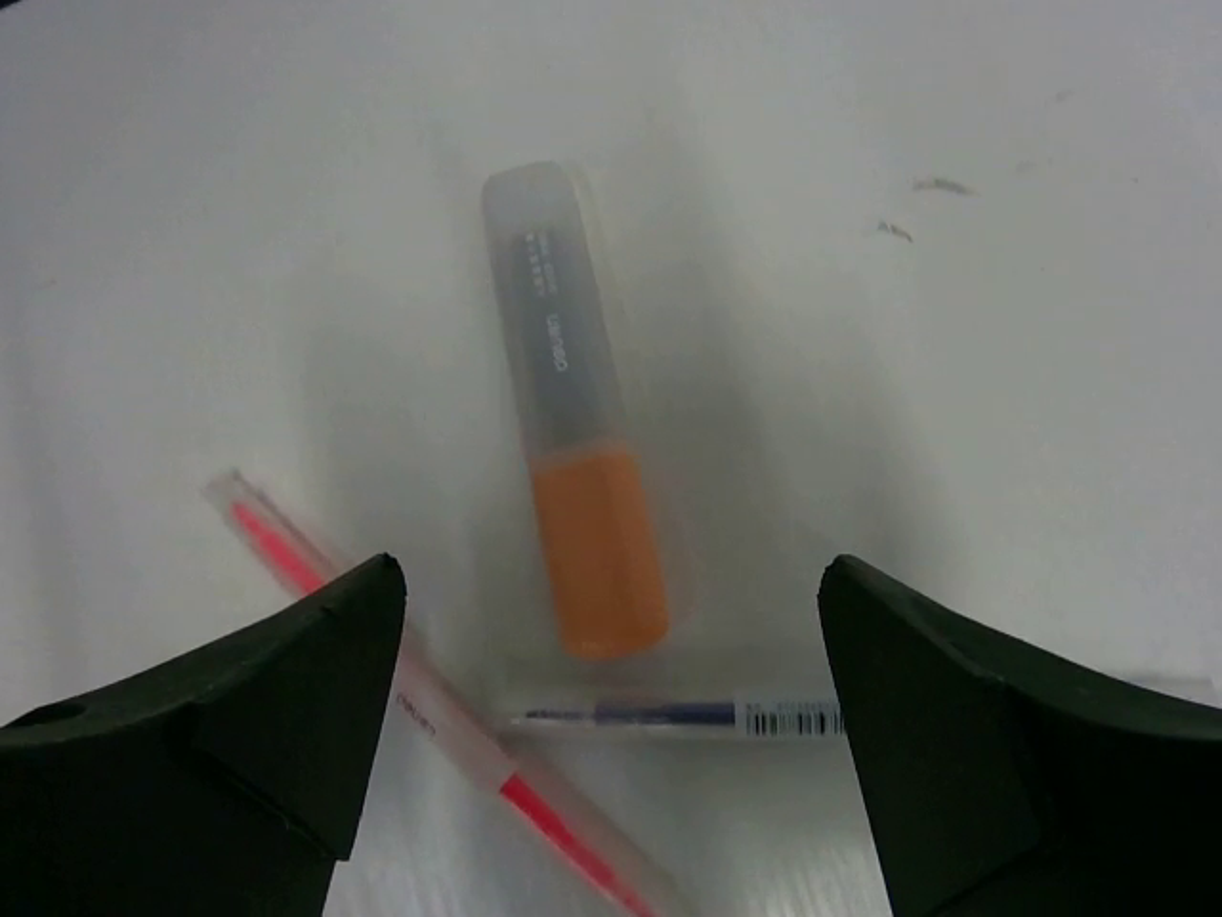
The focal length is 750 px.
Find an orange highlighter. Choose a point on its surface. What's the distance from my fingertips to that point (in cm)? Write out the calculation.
Where the fingertips would meet: at (610, 577), depth: about 14.9 cm
Orange highlighter: at (592, 507), depth: about 16.0 cm
Forward = object depth - fingertip depth = 16.0 - 14.9 = 1.1 cm
Right of the fingertips: about -0.4 cm
Down from the fingertips: about -1.3 cm
Distance = sqrt(forward^2 + right^2 + down^2) = sqrt(1.1^2 + (-0.4)^2 + (-1.3)^2) = 1.7 cm
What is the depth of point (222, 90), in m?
0.209
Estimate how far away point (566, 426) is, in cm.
16.7
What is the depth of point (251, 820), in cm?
8.7
